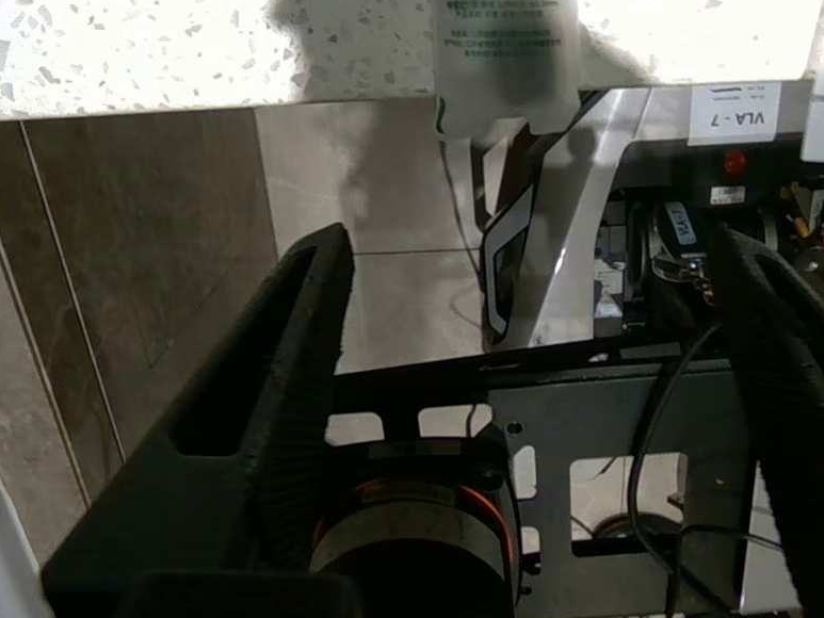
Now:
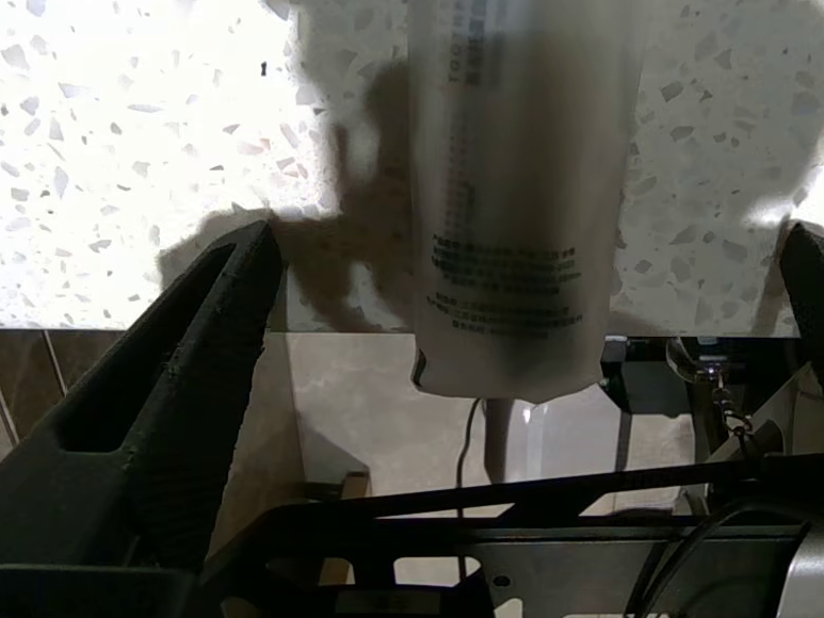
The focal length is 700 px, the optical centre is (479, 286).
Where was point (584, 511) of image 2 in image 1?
[584, 366]
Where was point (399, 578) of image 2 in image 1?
[421, 427]
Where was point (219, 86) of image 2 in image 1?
out of view
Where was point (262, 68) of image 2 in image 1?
out of view
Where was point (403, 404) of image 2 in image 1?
hidden
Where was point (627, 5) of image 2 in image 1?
out of view
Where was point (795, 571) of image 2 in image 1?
hidden
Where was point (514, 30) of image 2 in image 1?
out of view
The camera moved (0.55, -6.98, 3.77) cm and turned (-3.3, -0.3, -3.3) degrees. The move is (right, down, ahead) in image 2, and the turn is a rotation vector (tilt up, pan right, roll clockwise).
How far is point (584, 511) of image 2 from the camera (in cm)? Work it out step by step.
Same point in image 1: (584, 366)
Lens distortion: small
Corrected for the turn = (584, 366) rotated by (3.3, 0.3, 3.3) degrees = (584, 331)
Shift in y = 331 − 511 = -180 px
Pixels from centre = 331 − 286 = 45 px
Depth = (focal length × move down − pixels from centre × move ahead) / shift = (700 × (-6.98) − 45 × 3.77) / (-180) = (-4886 − 169.65) / (-180) = -5055.65 / (-180) = 28.1 cm
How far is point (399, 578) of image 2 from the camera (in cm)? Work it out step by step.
Same point in image 1: (421, 427)
Lens distortion: small
Corrected for the turn = (421, 427) rotated by (3.3, 0.3, 3.3) degrees = (418, 382)
Shift in y = 382 − 578 = -196 px
Pixels from centre = 382 − 286 = 96 px
Depth = (focal length × move down − pixels from centre × move ahead) / shift = (700 × (-6.98) − 96 × 3.77) / (-196) = (-4886 − 361.92) / (-196) = -5247.92 / (-196) = 26.8 cm
